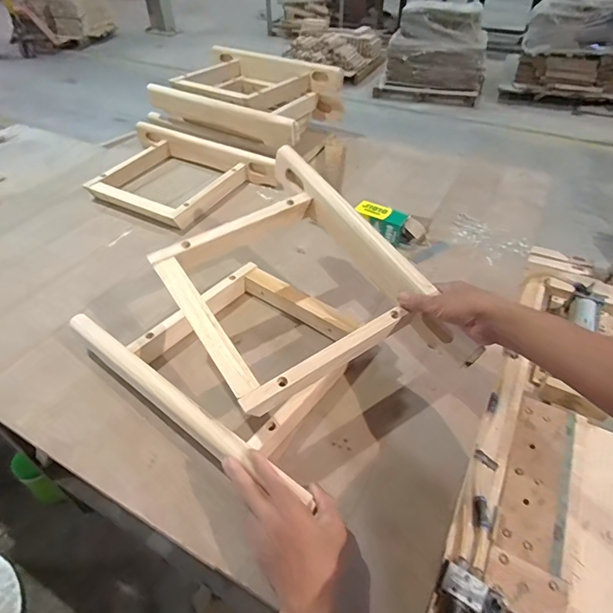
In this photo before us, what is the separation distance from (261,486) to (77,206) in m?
0.893

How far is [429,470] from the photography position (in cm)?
58.3

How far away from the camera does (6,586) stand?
0.708 metres

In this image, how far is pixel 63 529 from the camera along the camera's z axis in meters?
1.406

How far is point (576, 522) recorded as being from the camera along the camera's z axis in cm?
66.2

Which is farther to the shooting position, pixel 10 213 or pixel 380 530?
pixel 10 213

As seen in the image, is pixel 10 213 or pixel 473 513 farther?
pixel 10 213

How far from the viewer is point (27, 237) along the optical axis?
97.7cm

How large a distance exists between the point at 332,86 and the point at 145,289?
0.863 m

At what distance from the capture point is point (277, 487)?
1.565 ft

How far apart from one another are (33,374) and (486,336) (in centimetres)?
70.0

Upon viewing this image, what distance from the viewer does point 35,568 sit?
132.1 centimetres

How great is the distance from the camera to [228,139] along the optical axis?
1188 millimetres

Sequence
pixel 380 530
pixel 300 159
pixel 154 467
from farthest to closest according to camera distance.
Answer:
1. pixel 300 159
2. pixel 154 467
3. pixel 380 530

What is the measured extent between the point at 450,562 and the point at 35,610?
51.96 inches

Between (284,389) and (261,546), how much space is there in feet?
0.568

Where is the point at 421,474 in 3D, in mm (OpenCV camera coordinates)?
(157, 230, 576)

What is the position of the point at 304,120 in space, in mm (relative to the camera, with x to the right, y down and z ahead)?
(-5, -596, 1349)

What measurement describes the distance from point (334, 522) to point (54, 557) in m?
1.321

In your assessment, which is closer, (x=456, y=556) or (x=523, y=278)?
(x=456, y=556)

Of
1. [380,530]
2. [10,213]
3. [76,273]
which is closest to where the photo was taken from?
[380,530]

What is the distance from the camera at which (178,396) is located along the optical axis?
1.919 feet

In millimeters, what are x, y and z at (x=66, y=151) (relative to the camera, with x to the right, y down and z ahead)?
(-1005, -650, 1764)
